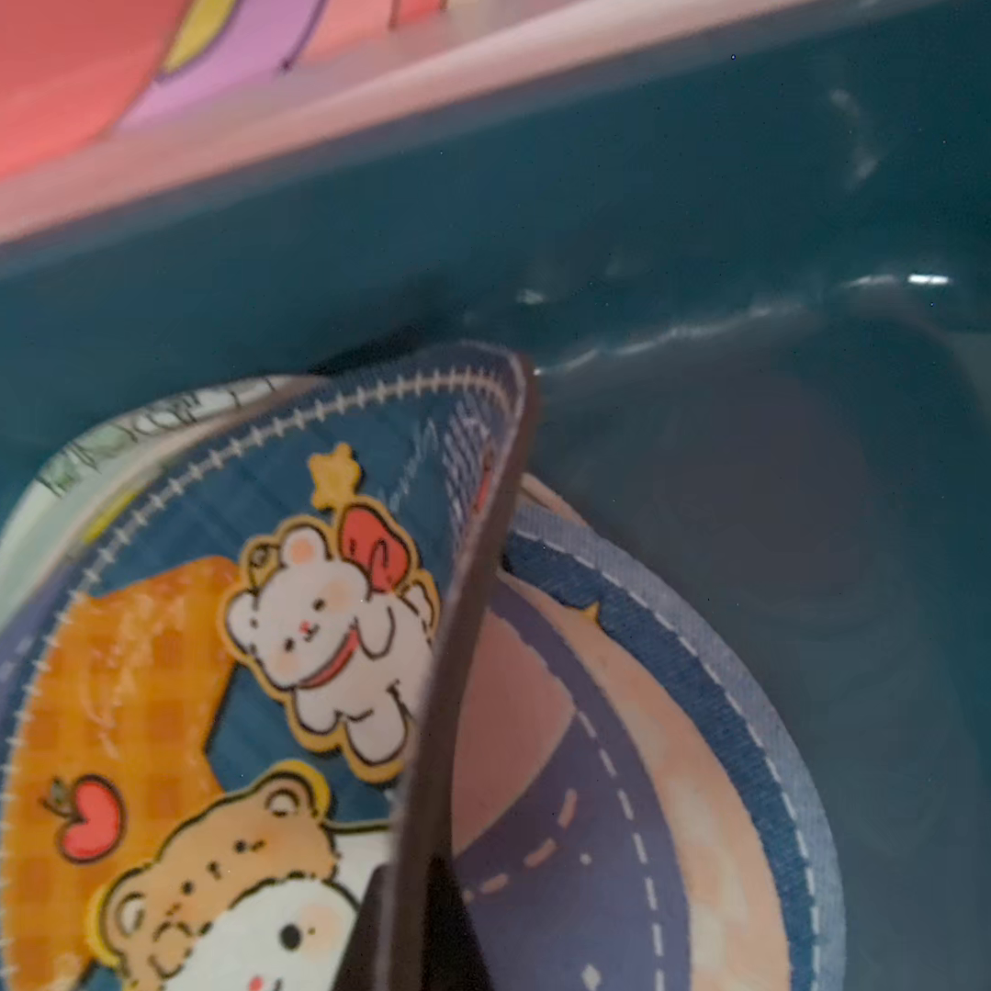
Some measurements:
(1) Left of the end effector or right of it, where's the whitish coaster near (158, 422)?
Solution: Left
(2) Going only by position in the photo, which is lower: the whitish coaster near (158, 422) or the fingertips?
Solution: The fingertips
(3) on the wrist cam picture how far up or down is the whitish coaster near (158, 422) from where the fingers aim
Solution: 4.4 centimeters up
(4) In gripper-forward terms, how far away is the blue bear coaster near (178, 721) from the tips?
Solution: Approx. 3.9 centimeters
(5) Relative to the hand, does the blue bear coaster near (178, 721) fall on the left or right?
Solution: Left
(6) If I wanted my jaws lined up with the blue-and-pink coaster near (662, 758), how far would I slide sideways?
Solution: 4.7 centimeters right
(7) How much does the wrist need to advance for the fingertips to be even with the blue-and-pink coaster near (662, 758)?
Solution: Approx. 2.9 centimeters
